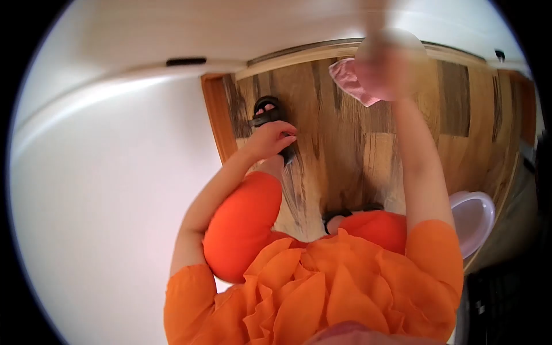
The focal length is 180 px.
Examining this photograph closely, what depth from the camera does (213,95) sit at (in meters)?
0.540

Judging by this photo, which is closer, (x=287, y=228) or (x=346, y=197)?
(x=346, y=197)

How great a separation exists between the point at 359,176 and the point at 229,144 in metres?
0.476

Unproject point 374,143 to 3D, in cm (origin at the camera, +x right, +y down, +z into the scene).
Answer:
(27.5, -9.4, 45.3)

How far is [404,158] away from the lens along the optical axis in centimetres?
24.4

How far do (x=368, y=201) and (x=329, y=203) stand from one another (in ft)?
0.484

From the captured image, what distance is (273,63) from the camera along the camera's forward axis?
46.5 centimetres

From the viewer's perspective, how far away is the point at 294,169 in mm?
620

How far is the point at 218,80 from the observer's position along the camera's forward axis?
538 mm

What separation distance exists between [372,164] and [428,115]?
236mm

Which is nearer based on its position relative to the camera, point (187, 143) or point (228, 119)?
point (187, 143)

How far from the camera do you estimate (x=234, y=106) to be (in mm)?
597

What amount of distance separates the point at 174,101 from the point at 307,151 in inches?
18.82

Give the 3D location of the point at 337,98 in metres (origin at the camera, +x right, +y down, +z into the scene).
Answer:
(0.162, -0.216, 0.445)

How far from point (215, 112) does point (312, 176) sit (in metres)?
0.411

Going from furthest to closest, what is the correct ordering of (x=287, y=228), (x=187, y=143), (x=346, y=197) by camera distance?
1. (x=287, y=228)
2. (x=346, y=197)
3. (x=187, y=143)

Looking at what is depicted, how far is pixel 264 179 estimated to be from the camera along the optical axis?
37.9 centimetres

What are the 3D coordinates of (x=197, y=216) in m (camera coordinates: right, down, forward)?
(-0.145, 0.071, 0.283)

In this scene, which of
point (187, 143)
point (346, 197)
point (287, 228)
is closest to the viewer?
point (187, 143)

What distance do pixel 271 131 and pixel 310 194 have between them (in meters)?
0.366

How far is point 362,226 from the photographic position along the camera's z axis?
0.305 m

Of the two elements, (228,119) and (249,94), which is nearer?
(249,94)

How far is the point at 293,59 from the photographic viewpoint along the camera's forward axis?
1.429 feet
